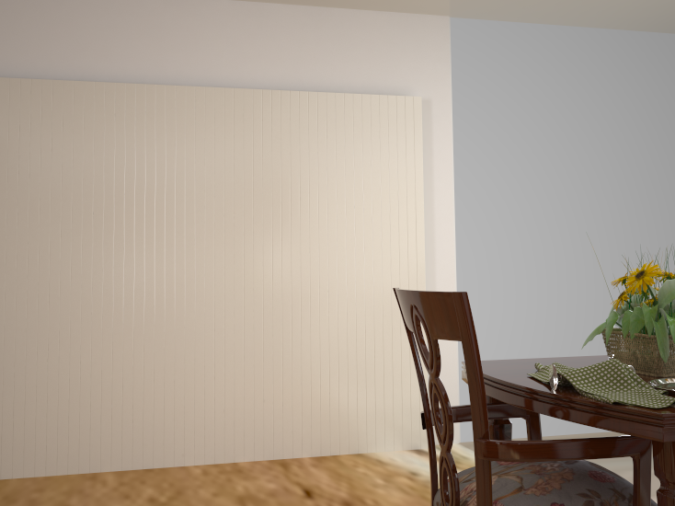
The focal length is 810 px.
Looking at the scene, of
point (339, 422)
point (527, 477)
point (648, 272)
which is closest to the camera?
point (527, 477)

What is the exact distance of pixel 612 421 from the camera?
134 cm

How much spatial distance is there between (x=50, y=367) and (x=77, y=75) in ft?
4.85

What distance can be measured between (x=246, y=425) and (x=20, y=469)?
1.10 metres

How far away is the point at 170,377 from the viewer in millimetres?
4162

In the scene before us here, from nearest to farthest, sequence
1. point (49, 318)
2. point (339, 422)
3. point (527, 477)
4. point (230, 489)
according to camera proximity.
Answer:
point (527, 477), point (230, 489), point (49, 318), point (339, 422)

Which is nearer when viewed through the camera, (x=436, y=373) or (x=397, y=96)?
(x=436, y=373)

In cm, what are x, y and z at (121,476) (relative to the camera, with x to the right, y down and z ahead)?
(-104, 107, 399)

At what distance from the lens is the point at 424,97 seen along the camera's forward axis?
183 inches

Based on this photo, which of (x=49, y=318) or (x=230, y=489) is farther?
(x=49, y=318)

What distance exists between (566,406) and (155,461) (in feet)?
10.1

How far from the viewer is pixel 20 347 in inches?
156

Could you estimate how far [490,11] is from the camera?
4617 mm

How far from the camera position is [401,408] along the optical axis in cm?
449

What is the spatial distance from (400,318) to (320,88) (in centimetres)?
135

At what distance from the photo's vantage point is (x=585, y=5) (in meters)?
4.54

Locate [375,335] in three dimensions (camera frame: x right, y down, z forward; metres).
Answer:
(0.21, 0.44, 4.46)

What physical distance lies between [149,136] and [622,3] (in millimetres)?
2715

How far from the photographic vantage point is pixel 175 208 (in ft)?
13.7

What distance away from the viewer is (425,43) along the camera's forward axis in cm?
465

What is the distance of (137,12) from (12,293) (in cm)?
158

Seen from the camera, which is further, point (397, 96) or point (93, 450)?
point (397, 96)

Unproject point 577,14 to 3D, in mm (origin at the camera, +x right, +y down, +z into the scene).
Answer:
(1408, -1396, 4692)
